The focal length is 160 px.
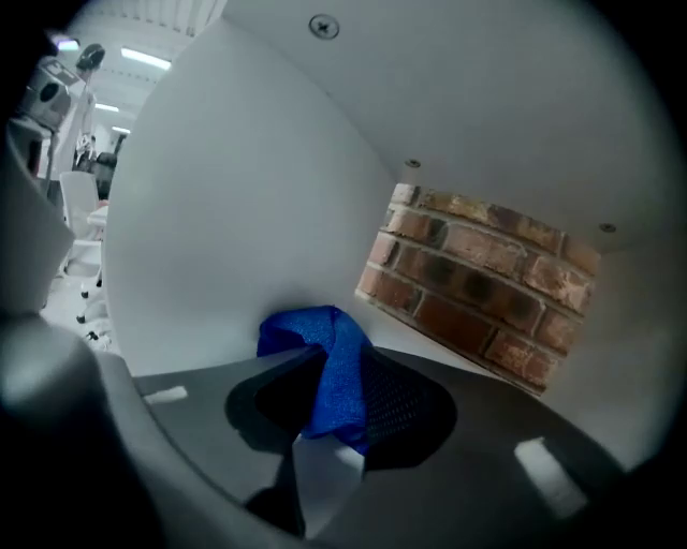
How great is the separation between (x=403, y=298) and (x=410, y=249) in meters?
0.086

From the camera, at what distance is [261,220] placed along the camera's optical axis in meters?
0.094

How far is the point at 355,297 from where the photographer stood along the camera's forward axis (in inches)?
8.85

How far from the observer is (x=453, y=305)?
0.217 meters

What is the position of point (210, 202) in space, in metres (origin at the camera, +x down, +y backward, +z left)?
(-0.036, -0.068, 0.069)

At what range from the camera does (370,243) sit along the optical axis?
20.3cm

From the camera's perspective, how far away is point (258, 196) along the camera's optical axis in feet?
0.283

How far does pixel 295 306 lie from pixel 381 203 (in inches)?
5.99

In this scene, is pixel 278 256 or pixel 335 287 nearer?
pixel 278 256

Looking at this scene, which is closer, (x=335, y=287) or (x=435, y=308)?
(x=335, y=287)

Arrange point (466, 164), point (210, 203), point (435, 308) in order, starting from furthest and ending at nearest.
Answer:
point (435, 308)
point (466, 164)
point (210, 203)

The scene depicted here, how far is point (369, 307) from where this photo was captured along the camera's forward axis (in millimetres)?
210

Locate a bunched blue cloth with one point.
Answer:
(309, 326)

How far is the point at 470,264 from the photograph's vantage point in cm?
20.6

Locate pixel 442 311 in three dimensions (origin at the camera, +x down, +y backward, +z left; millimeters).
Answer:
(63, -225, -156)

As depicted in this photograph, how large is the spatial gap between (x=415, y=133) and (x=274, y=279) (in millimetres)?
156

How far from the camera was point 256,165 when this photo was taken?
0.253 ft

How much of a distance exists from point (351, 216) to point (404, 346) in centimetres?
16.0
